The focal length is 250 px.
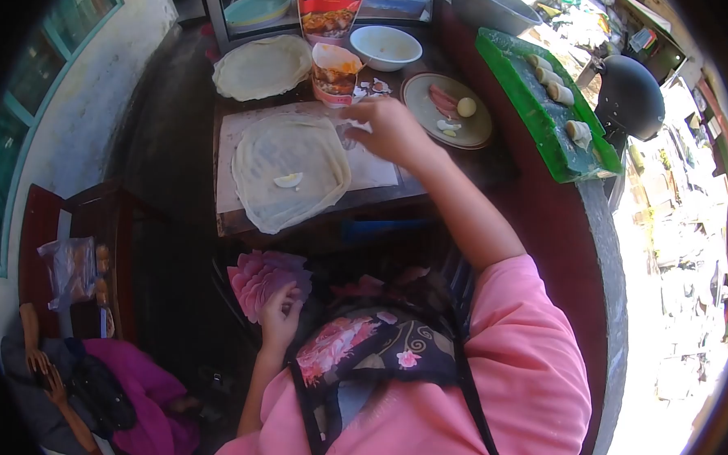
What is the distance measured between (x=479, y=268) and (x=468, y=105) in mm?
342

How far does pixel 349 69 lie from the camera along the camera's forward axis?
40.9 centimetres

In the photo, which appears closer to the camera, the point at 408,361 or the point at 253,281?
the point at 408,361

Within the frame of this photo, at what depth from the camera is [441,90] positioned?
1.527 ft

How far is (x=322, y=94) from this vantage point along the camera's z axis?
1.315 ft

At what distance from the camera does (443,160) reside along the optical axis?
0.943ft

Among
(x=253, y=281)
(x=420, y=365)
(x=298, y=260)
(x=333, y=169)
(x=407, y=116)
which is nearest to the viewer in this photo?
(x=420, y=365)

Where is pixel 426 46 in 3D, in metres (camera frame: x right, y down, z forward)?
(0.168, -0.486, 0.527)

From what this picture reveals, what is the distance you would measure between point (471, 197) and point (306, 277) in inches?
16.99

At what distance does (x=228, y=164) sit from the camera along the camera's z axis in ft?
1.193

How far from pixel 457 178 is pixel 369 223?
1.196 ft

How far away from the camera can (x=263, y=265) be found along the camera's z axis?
51.8 cm

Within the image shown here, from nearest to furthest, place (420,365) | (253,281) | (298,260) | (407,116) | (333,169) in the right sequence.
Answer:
1. (420,365)
2. (407,116)
3. (333,169)
4. (253,281)
5. (298,260)

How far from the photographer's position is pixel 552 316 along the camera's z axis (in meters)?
0.194

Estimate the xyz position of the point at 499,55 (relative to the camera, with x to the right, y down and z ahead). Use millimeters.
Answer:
(243, -312, 321)

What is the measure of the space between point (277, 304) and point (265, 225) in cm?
14.4

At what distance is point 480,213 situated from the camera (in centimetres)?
29.8

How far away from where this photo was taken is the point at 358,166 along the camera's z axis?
1.320ft

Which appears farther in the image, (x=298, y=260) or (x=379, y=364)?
(x=298, y=260)

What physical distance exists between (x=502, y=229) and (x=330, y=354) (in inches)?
10.94

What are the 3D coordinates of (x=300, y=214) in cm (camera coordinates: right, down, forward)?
(-9.5, -1.9, 36.5)

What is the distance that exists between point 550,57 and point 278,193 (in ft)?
2.279
